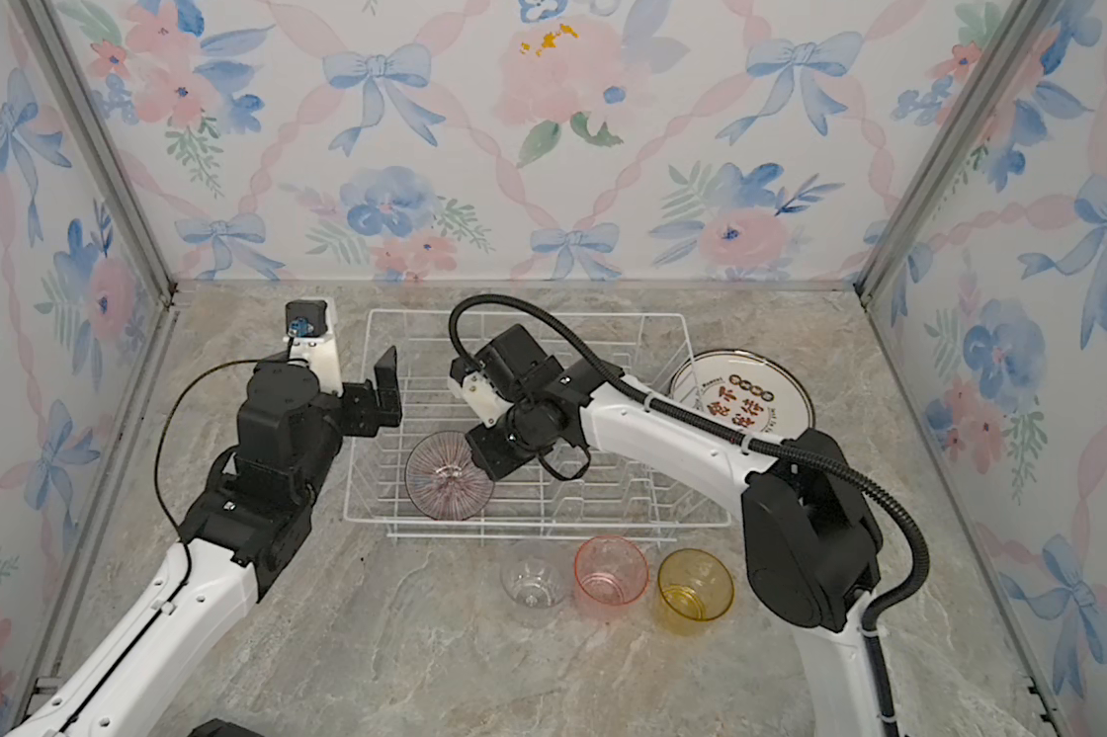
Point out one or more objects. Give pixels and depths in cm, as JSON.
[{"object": "pink glass cup", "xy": [609, 580], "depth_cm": 90.6}]
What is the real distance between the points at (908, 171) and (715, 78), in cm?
35.4
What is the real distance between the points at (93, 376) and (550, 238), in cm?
72.1
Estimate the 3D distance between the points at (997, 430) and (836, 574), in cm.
59.9
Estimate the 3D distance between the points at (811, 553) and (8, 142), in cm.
94.7
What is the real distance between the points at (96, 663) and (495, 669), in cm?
49.2
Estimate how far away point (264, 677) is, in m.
0.841
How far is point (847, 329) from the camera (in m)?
1.176
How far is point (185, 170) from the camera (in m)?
1.089
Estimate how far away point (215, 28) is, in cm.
93.4
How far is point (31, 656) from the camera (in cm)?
90.3
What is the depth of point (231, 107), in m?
1.015
